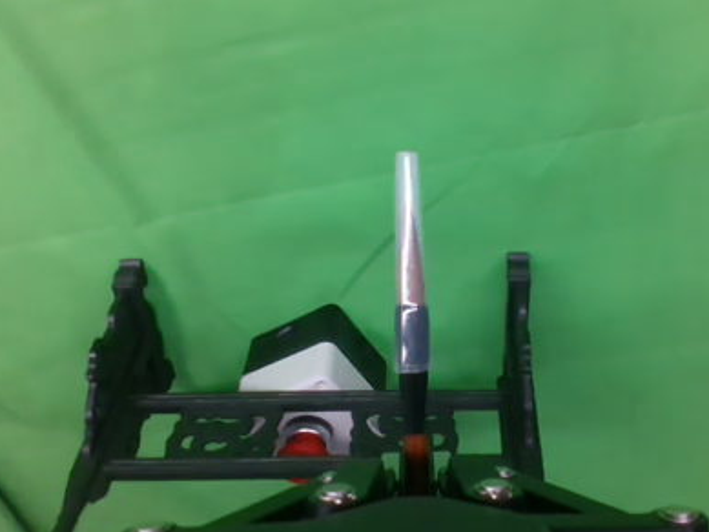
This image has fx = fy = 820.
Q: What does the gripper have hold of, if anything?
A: It is holding a slim, brush-like object with a clear plastic cover over its tip.
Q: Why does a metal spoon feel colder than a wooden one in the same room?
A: Metal conducts heat away from your hand faster than wood does.
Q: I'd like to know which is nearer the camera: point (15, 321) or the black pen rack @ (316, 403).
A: the black pen rack @ (316, 403)
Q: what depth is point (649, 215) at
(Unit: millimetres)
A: 485 mm
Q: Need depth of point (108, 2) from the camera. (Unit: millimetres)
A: 428 mm
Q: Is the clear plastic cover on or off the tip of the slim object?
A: The clear cover is on the tip.
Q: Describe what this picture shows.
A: A gripper holds a slim brush-like object with a clear cover above a green cloth, where a black ornate rack stands near a black and white box-like item with a red button.
